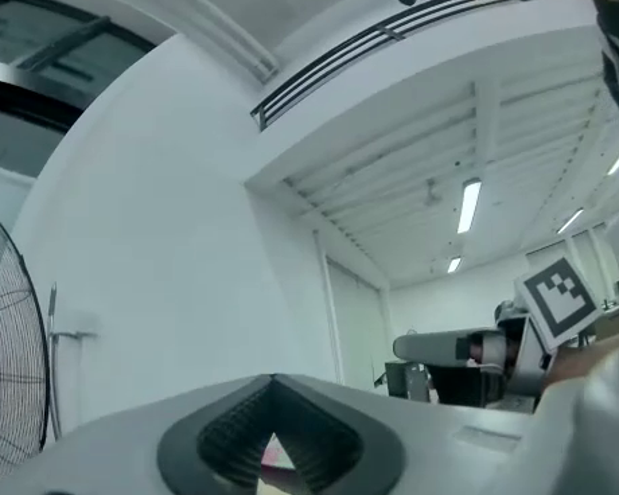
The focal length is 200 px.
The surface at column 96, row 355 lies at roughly 0.40 m from the camera.
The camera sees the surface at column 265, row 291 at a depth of 1.33 m.
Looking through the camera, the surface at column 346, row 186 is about 2.20 m away.
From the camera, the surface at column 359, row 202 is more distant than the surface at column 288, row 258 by 0.71 m.
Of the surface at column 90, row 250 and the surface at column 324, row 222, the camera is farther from the surface at column 324, row 222.
